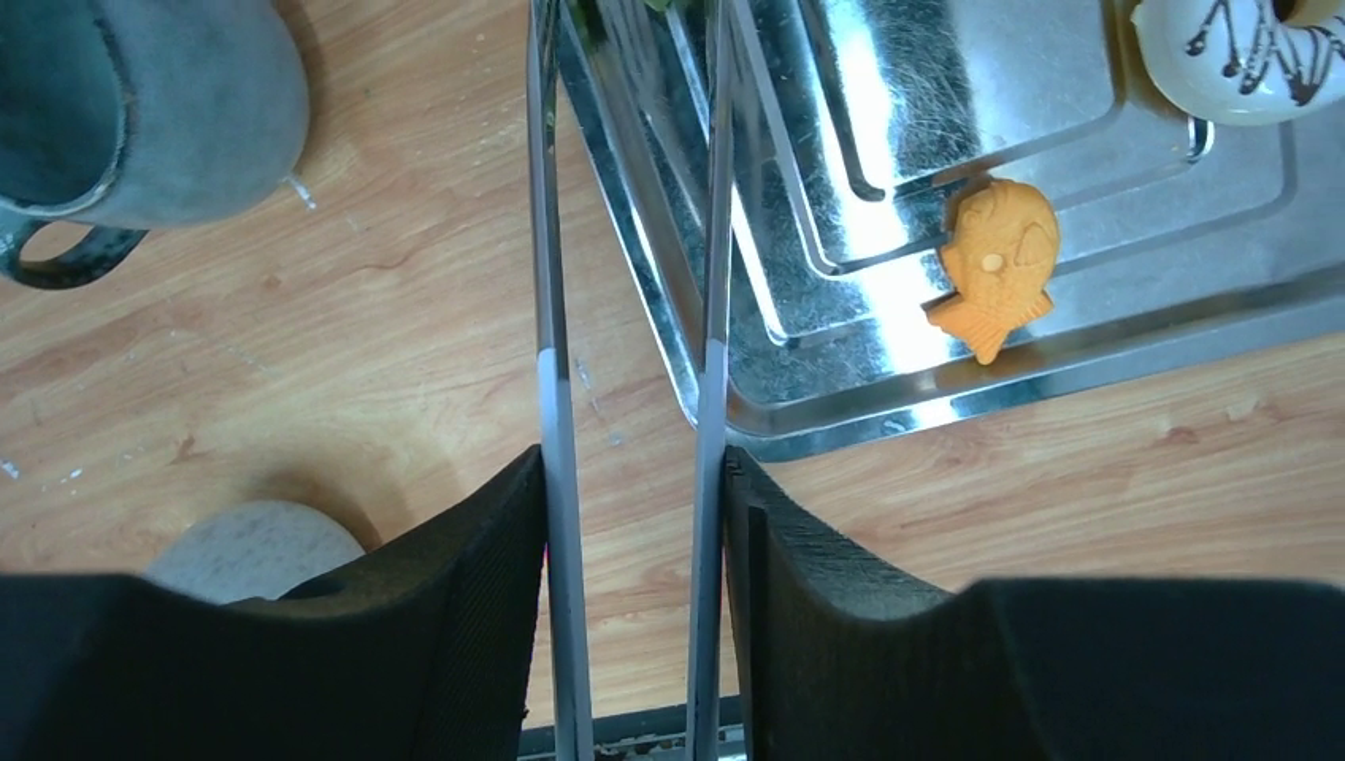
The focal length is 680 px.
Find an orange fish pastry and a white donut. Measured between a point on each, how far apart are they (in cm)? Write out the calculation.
Orange fish pastry: pixel (1001, 252), depth ≈ 22.6 cm
White donut: pixel (1249, 70), depth ≈ 18.5 cm
Offset in the image plane ≈ 6.4 cm
Depth offset = 22.6 - 18.5 = 4.1 cm
Straight-line distance = √(offset in the image plane² + depth offset²) = √(6.4² + 4.1²) = 7.6 cm
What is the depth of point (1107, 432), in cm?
25.8
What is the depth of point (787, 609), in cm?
7.9
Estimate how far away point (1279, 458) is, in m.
0.251
